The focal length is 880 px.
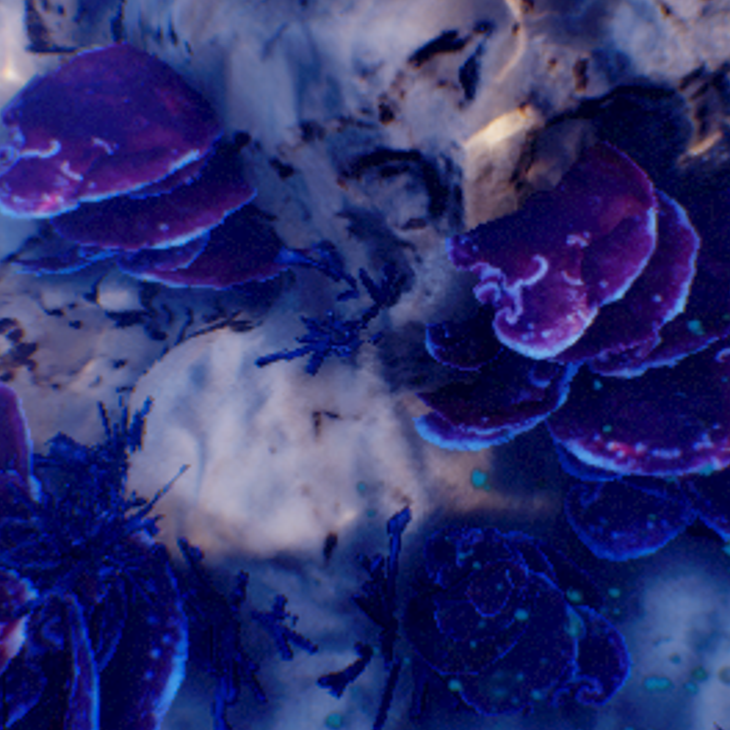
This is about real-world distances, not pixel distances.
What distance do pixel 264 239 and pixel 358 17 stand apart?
1106mm

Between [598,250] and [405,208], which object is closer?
[598,250]

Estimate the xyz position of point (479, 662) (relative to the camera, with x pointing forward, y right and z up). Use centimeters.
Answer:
(327, 44, -110)

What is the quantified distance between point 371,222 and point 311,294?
1.60 ft

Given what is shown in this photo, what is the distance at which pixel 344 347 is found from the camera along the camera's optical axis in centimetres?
351

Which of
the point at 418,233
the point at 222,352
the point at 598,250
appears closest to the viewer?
the point at 598,250

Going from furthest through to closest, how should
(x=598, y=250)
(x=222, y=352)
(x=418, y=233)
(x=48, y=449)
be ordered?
(x=48, y=449), (x=222, y=352), (x=418, y=233), (x=598, y=250)

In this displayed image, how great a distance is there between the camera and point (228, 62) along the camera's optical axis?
11.0 ft

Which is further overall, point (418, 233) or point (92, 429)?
point (92, 429)

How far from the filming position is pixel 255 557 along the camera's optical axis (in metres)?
3.54

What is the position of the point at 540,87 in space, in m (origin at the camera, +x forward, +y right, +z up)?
(2.92, 0.60, 0.94)

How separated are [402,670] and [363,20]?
2.41 metres

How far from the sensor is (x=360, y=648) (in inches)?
134

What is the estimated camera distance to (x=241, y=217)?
3.92m

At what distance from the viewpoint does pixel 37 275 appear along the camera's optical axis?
429 cm

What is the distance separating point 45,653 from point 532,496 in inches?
76.4

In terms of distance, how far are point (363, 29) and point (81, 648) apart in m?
2.29

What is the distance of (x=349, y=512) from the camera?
3542 millimetres

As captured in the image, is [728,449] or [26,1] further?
[26,1]

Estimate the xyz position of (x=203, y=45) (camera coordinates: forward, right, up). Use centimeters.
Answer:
(340, -59, 120)

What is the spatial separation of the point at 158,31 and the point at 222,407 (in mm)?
1547

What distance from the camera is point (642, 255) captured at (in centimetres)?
299

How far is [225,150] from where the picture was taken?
368cm
